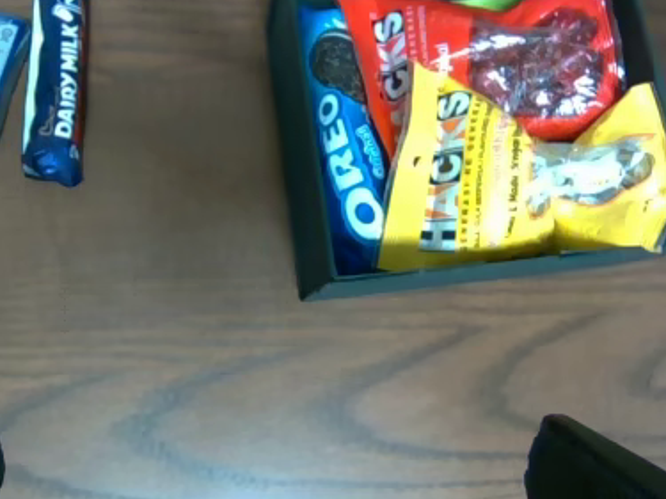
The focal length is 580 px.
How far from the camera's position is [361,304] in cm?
35.5

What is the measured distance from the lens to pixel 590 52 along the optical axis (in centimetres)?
34.1

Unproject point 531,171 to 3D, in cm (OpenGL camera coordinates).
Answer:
(9.8, 3.9, -30.3)

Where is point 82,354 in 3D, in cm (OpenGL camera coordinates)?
(-14.4, -6.0, -31.7)

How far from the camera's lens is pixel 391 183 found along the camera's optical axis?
0.316m

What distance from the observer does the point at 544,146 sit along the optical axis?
0.313 m

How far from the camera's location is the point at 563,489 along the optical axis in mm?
90

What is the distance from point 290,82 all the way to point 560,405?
0.251 meters

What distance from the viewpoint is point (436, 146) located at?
32.3 centimetres

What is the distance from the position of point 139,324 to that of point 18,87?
16.8 centimetres

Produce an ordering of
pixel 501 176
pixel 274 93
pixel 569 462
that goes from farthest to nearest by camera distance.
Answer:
pixel 274 93, pixel 501 176, pixel 569 462

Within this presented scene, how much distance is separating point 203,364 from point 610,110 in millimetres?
266

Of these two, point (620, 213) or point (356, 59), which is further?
point (356, 59)

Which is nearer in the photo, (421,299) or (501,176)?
(501,176)

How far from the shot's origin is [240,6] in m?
0.378

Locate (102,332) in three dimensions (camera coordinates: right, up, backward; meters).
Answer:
(-0.134, -0.048, -0.321)

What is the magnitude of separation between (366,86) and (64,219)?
0.636 ft

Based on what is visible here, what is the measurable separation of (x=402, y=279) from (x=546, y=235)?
0.091m

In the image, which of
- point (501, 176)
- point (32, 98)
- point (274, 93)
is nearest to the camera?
point (501, 176)

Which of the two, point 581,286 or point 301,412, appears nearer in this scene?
point 301,412

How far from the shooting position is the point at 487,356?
0.365m

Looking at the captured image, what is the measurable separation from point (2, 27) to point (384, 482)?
350 millimetres

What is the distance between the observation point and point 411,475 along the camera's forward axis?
1.122 ft
